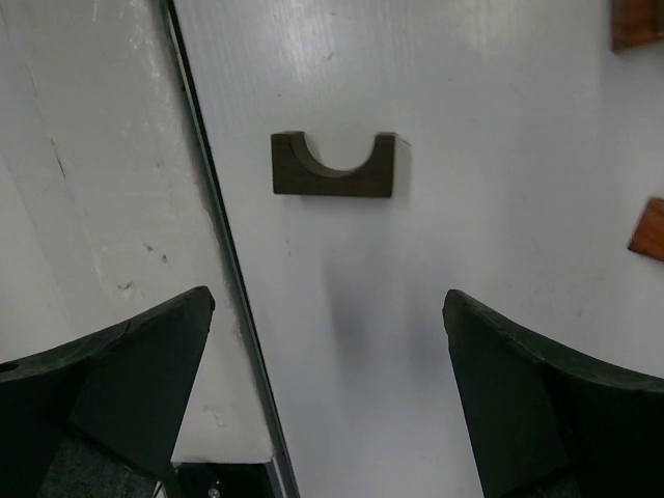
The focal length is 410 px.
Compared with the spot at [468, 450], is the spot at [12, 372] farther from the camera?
No.
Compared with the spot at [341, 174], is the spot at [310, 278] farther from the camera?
Yes.
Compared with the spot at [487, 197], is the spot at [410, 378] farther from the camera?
Yes.
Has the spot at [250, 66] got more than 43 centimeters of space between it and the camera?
No.
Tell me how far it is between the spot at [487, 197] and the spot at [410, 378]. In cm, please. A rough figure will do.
Estimated: 12 centimeters.
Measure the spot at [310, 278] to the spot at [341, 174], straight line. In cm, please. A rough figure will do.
Looks like 8 centimeters.
